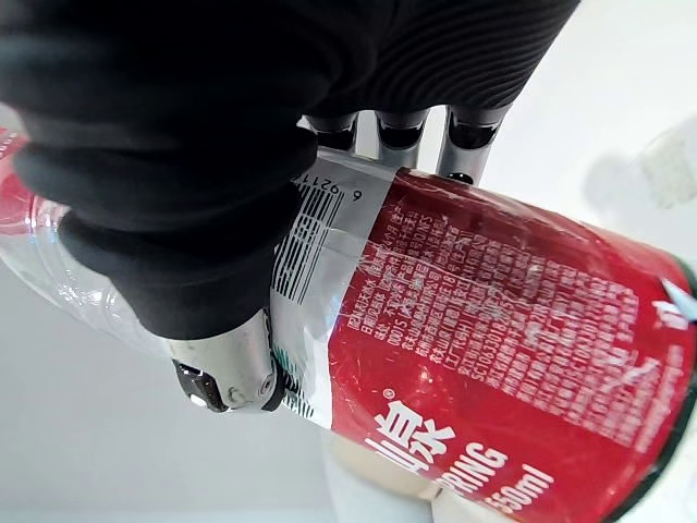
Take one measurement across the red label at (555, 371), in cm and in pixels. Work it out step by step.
True size ≈ 7.2 cm
Edge pixels: (348, 289), (674, 419)
Size in the image = √((674 − 348)² + (419 − 289)²) = 351 px
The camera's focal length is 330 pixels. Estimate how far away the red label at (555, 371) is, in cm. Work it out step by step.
Distance from the camera = focal length × true size ÷ size in the image = 330 × 7.2 ÷ 351 = 6.8 cm
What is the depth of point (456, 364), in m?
0.073
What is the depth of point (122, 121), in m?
0.042
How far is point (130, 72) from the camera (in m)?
0.039
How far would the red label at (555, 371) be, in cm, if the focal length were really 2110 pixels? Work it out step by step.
Distance from the camera = focal length × true size ÷ size in the image = 2110 × 7.2 ÷ 351 = 43.3 cm
